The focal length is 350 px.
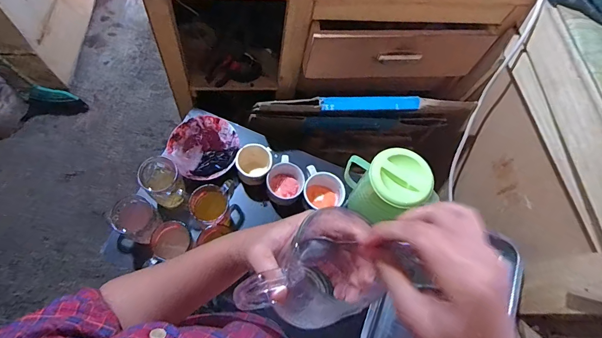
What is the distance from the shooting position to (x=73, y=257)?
4.765 feet

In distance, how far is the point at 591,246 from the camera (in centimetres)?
66.4

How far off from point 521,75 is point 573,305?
1.497 feet

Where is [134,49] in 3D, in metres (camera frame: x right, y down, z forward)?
(-0.929, -0.669, 1.829)

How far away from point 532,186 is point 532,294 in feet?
0.734

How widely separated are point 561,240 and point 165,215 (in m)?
0.814

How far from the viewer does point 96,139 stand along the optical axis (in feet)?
5.230

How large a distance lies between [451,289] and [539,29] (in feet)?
2.385

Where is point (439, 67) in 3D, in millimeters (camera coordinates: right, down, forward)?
(339, -253, 878)

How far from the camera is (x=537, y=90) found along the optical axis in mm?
746

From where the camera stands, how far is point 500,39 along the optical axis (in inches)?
32.12

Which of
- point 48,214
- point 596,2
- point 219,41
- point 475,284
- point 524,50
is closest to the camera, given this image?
point 475,284

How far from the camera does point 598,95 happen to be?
2.041 feet

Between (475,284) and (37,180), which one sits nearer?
(475,284)

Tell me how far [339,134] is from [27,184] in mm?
1471

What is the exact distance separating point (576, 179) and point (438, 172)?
1.696 ft

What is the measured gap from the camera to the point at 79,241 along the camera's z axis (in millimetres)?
1478

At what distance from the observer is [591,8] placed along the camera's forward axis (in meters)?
0.686

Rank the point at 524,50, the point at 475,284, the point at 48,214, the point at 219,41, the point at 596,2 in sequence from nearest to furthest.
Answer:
the point at 475,284
the point at 596,2
the point at 524,50
the point at 219,41
the point at 48,214

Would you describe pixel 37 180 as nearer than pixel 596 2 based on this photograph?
No

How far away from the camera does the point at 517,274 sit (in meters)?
0.749

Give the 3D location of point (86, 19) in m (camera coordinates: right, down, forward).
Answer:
(-1.198, -0.836, 1.804)

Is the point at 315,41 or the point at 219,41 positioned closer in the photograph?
the point at 315,41
